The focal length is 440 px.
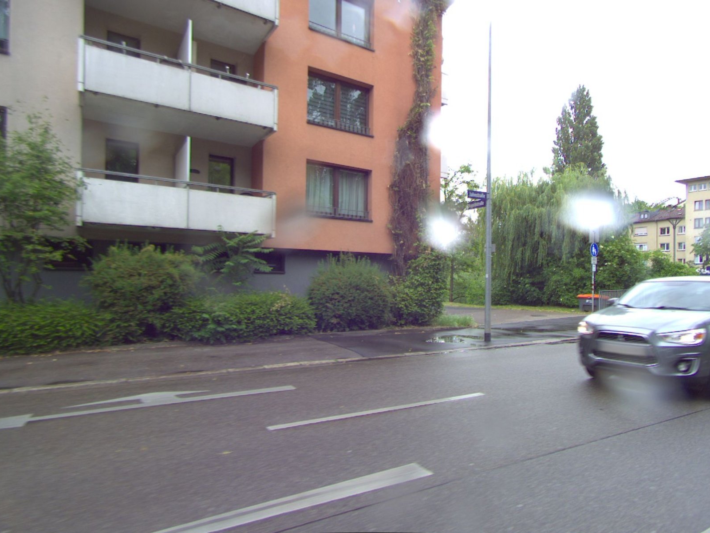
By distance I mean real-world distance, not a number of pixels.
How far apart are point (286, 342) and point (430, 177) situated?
8.55 m

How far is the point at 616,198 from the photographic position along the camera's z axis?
22517 mm

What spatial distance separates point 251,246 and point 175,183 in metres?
2.86

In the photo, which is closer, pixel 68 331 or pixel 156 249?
pixel 68 331

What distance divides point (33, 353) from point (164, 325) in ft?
7.65

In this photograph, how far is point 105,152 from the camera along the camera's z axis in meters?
11.7

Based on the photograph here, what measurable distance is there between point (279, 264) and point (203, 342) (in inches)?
156

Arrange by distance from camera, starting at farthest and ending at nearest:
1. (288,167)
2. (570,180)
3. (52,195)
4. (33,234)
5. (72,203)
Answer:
(570,180), (288,167), (72,203), (52,195), (33,234)

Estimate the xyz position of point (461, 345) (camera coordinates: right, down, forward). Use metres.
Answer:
(2.45, 1.74, 9.94)

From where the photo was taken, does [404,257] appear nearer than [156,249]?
No

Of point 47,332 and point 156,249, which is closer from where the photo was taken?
point 47,332

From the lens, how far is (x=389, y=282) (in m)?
13.9

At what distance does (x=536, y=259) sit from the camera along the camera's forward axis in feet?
76.7

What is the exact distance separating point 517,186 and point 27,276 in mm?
23169

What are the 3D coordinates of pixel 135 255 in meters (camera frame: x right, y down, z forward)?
(-4.64, -0.23, 9.48)

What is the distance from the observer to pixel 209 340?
1022cm

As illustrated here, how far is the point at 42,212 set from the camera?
8.53m

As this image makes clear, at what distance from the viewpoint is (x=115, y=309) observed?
9.34 metres

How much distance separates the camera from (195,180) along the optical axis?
12700 millimetres

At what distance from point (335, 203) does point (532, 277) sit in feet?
50.1

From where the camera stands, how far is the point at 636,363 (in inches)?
233

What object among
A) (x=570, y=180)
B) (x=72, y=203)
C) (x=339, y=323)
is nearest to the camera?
(x=72, y=203)

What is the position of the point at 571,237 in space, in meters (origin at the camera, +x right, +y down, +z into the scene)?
(11.60, -1.49, 22.87)
